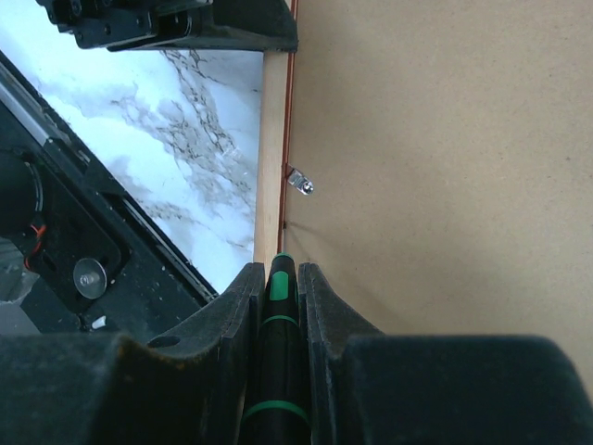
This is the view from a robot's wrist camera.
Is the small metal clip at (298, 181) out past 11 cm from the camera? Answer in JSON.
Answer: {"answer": true}
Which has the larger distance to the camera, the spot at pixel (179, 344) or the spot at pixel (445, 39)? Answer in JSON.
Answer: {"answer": "spot at pixel (445, 39)"}
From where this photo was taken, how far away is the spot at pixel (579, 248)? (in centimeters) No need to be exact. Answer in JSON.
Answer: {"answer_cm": 17}
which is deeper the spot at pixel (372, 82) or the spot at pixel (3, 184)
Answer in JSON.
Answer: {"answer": "spot at pixel (3, 184)"}
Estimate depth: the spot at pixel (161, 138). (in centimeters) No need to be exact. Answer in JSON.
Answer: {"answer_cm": 24}
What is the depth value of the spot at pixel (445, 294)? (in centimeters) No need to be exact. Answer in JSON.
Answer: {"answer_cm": 19}
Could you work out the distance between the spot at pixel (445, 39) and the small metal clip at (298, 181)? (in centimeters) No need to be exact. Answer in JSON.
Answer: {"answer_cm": 10}
